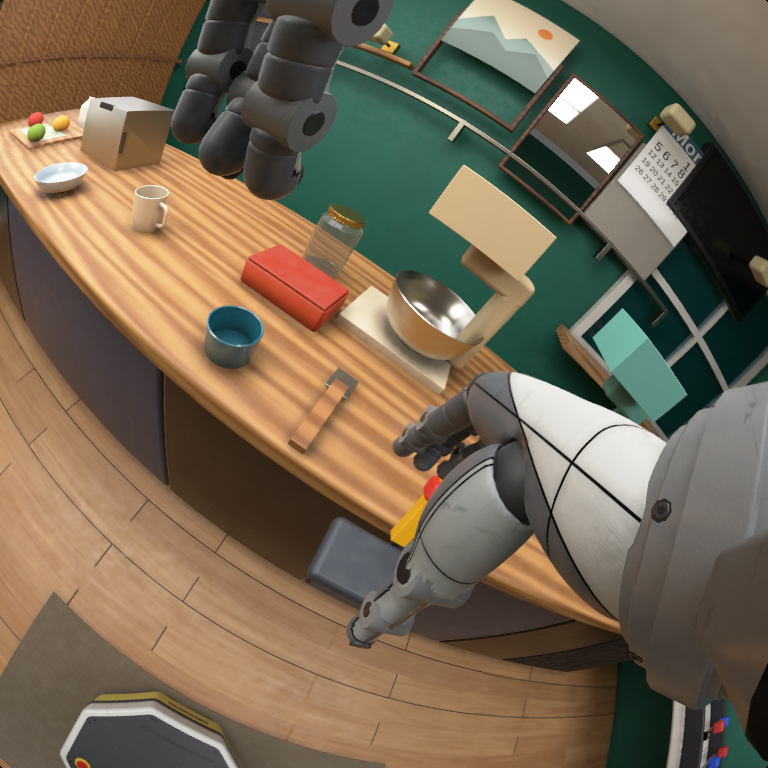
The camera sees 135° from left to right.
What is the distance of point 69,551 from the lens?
65.8cm

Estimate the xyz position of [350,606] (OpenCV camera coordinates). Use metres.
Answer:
(-0.139, 0.921, 1.130)

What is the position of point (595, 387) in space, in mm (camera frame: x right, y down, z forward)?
(1814, 30, 2397)

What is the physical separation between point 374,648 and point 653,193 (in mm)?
2952

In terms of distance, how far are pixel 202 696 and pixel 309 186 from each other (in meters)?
3.071

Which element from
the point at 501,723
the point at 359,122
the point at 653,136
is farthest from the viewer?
the point at 359,122

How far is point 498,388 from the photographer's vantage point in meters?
0.109

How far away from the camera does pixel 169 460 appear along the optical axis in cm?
86.0

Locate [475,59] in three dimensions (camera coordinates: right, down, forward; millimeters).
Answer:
(608, -2156, 1336)

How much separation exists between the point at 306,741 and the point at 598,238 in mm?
3141

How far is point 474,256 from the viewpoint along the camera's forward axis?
66.6 cm

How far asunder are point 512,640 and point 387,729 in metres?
0.644

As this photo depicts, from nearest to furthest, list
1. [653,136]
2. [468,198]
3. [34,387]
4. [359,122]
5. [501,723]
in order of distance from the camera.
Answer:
[468,198]
[34,387]
[501,723]
[653,136]
[359,122]

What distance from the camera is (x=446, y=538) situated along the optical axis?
0.084 m

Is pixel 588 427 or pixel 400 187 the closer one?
pixel 588 427

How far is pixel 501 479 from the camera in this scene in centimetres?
7.9

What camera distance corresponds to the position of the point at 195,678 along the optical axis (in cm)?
64.8

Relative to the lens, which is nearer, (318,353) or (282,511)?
(318,353)

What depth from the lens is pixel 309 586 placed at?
111.0 centimetres

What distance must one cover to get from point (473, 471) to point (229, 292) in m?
0.673

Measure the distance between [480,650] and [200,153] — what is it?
176.5 centimetres

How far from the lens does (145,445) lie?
2.901 ft

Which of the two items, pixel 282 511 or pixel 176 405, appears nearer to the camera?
pixel 176 405
